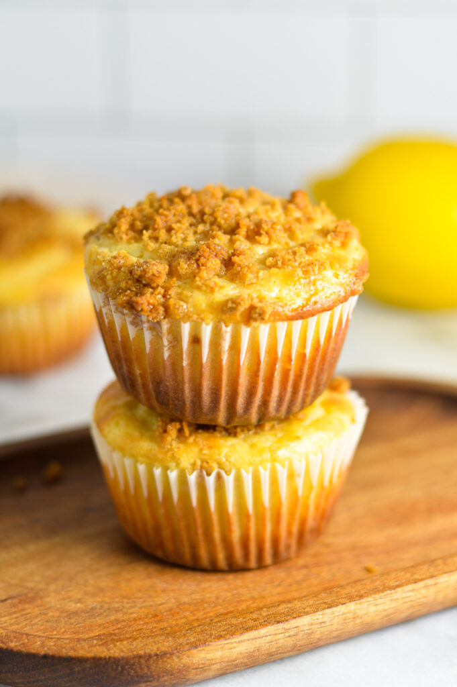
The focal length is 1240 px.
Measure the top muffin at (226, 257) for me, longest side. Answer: I'd put the top muffin at (226, 257) at 7.0cm.
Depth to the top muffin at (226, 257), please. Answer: It's 30.5cm away.
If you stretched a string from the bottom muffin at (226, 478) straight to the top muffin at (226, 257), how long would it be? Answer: Best guess: 5.8cm.
